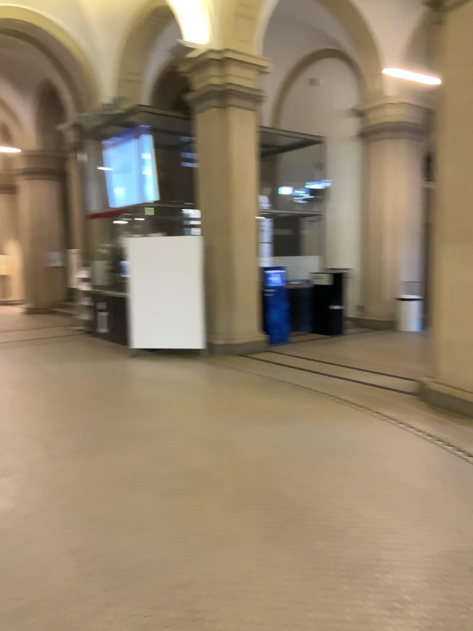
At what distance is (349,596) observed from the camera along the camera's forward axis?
245 centimetres

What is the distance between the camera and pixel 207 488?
3.61 m

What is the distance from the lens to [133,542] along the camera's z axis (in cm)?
294

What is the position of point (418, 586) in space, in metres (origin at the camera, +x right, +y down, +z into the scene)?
(0.87, 1.32, 2.51)

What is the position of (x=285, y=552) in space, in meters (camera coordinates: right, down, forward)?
(0.27, 1.30, 2.82)

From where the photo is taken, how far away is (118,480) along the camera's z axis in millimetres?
3758

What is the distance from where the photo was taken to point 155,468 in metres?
3.95

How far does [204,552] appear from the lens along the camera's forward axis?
2832mm

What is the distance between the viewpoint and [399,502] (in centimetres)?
335

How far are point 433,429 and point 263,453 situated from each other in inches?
62.9

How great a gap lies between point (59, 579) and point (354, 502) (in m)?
1.79

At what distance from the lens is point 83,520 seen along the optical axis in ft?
10.5

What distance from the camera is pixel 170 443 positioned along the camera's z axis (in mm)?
4434

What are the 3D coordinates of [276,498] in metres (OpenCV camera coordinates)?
(0.26, 1.24, 3.45)
